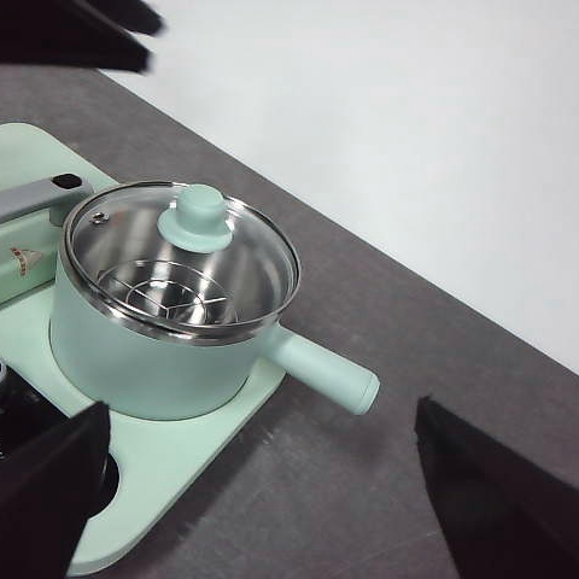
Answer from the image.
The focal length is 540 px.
<question>I'm about to grab the lid knob at (193, 226). How wide is it? I need it in centimetres. Answer in JSON.</question>
<answer>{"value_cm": 4.2}</answer>
